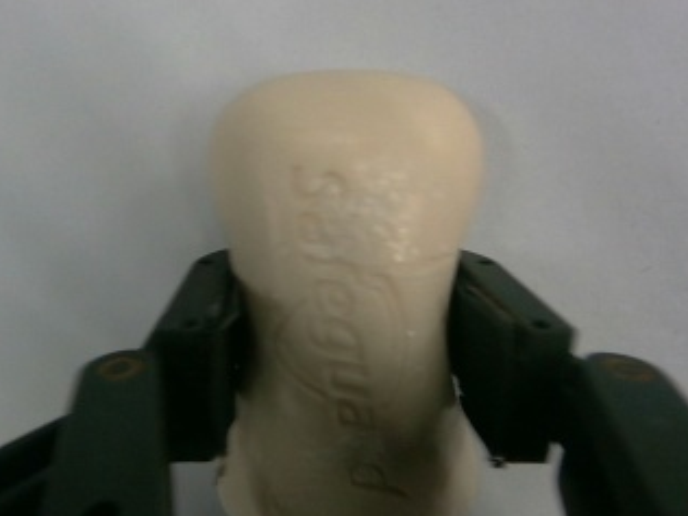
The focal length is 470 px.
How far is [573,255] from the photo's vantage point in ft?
0.388

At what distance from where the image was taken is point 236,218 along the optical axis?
0.268ft

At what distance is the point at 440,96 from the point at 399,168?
0.020 metres

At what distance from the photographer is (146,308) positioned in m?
0.113

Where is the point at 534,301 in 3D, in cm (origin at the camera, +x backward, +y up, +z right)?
(-8.0, -0.7, 3.1)

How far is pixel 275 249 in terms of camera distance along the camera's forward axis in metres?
0.078

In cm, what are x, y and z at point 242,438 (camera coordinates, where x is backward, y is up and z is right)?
(-8.6, -3.3, -1.9)

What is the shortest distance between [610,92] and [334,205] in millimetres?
79

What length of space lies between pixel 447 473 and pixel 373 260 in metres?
0.042

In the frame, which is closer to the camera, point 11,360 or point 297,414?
point 297,414

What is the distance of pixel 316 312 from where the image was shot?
0.078m

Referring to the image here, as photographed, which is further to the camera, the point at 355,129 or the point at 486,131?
the point at 486,131

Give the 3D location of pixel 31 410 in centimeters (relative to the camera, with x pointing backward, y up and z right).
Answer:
(-11.4, -3.9, -8.0)

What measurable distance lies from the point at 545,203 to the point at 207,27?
0.291 feet

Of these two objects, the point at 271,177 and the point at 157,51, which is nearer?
the point at 271,177

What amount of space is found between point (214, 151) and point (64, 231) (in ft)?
0.171

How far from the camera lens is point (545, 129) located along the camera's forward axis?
11.4cm

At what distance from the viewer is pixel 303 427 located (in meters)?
0.080

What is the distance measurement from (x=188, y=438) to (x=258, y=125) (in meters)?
0.052

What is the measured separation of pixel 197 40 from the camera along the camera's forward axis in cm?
10.6

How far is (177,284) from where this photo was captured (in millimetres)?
113
